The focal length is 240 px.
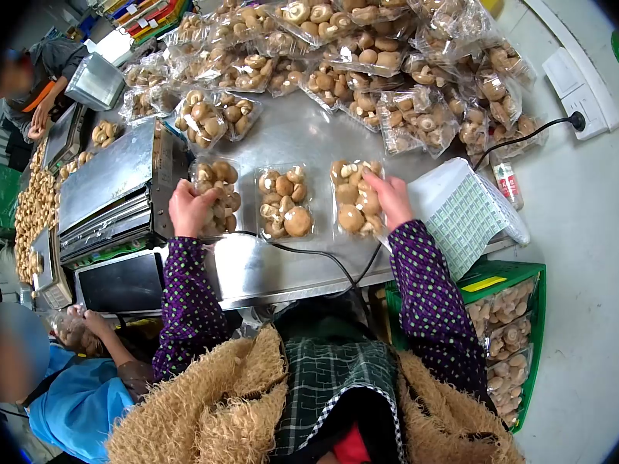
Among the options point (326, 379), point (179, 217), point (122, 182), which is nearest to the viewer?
point (326, 379)

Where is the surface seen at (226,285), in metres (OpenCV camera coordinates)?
(-0.237, 0.151, 0.640)

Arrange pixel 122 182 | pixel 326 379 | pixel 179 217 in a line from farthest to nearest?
pixel 122 182, pixel 179 217, pixel 326 379

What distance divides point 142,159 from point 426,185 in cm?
62.2

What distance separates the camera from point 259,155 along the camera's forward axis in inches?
22.31

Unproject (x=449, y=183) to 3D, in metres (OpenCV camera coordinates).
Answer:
(0.304, -0.109, 0.448)

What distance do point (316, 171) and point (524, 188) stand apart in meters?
0.569

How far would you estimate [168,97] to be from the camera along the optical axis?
0.563 metres

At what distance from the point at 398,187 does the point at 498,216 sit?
1.017 ft

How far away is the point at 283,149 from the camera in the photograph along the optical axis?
1.844 ft

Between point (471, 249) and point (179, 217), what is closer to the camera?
point (179, 217)

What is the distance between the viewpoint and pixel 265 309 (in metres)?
1.277

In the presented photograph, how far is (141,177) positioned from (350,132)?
0.499 m

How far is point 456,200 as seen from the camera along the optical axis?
0.452 meters

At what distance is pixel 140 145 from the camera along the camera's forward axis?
410mm

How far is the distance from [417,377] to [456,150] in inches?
22.16

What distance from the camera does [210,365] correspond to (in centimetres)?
20.0

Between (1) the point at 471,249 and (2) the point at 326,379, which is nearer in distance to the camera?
(2) the point at 326,379

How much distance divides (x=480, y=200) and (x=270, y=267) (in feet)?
1.707

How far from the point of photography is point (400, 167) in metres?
0.558

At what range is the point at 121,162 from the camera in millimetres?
413

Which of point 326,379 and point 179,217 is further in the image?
point 179,217

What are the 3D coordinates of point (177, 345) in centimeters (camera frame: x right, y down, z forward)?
(-19.6, 16.5, 28.1)
